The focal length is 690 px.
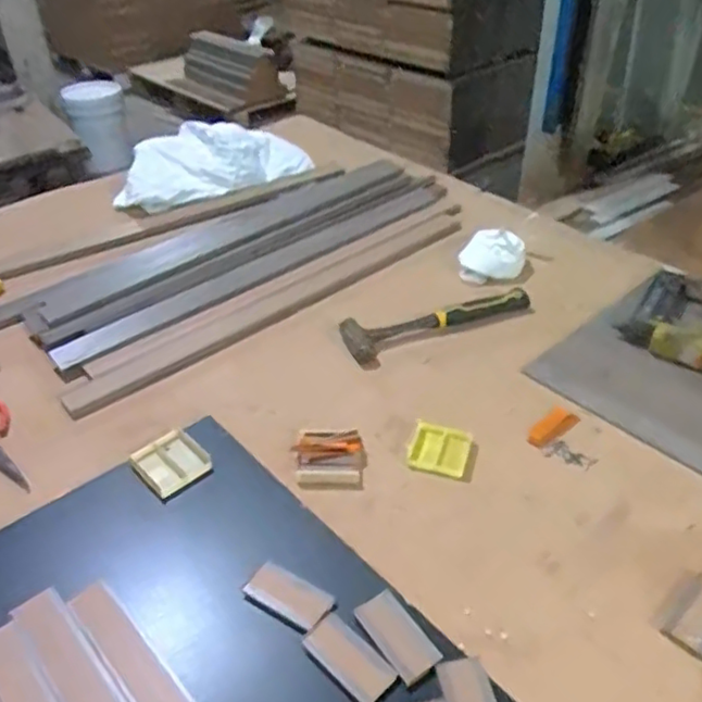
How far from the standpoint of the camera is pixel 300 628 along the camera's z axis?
598 mm

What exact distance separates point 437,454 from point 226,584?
0.262 meters

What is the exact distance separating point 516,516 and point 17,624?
47.3cm

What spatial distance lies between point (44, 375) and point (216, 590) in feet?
1.088

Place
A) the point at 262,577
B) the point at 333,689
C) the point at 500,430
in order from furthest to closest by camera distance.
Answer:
the point at 500,430, the point at 262,577, the point at 333,689

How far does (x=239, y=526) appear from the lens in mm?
668

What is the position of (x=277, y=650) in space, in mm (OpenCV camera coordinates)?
(-63, 256, 587)

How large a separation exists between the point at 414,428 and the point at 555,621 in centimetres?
24.9

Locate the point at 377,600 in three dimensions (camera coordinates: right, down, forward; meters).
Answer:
(0.024, 0.223, 0.614)

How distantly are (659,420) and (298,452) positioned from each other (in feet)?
1.365

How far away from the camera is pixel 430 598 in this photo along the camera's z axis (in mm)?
625

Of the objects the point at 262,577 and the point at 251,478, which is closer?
the point at 262,577

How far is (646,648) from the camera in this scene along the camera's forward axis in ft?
1.929

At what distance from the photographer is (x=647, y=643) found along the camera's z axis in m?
0.591

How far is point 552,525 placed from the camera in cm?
69.2

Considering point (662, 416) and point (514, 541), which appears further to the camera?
point (662, 416)

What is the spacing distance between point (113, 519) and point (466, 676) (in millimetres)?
373

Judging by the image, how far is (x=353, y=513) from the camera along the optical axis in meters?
0.699

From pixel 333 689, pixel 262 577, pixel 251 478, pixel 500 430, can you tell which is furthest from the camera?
pixel 500 430

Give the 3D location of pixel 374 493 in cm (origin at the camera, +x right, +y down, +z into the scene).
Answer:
(2.5, 15.0, 72.0)

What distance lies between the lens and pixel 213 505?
69.4cm

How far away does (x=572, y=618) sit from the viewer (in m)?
0.612

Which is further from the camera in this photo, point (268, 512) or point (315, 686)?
point (268, 512)
